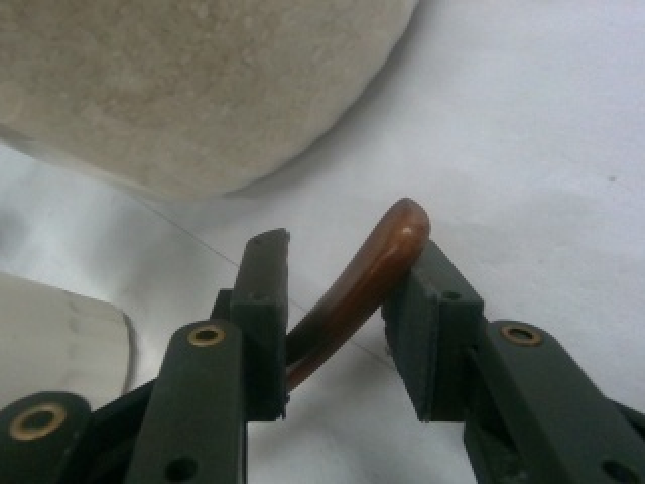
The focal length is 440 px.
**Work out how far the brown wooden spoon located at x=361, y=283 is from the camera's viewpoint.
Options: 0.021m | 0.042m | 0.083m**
0.083m

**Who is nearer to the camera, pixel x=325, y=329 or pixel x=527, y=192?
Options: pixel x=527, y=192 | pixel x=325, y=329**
pixel x=325, y=329

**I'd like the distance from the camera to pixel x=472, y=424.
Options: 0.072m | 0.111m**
0.072m

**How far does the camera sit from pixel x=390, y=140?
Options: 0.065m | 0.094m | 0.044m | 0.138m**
0.138m

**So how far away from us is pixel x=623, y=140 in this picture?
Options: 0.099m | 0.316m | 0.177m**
0.099m

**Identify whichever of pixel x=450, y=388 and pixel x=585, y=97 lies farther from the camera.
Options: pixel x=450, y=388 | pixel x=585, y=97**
pixel x=585, y=97

